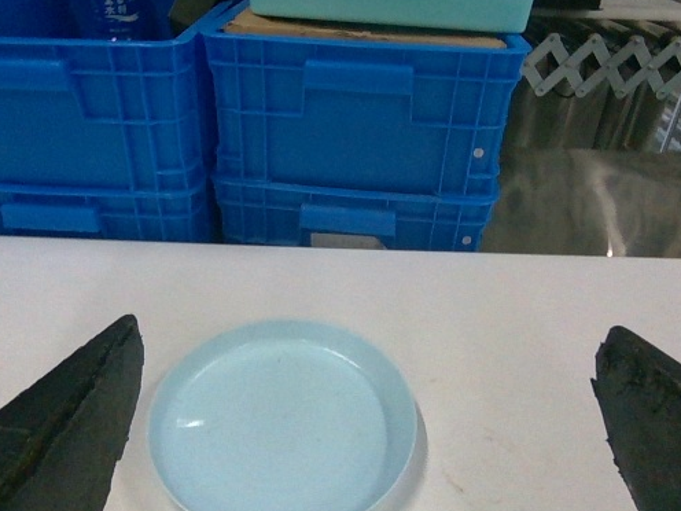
depth at the blue tray:
375 mm
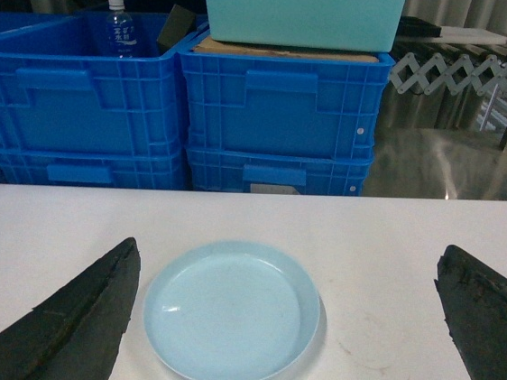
depth at the blue tray:
386 mm
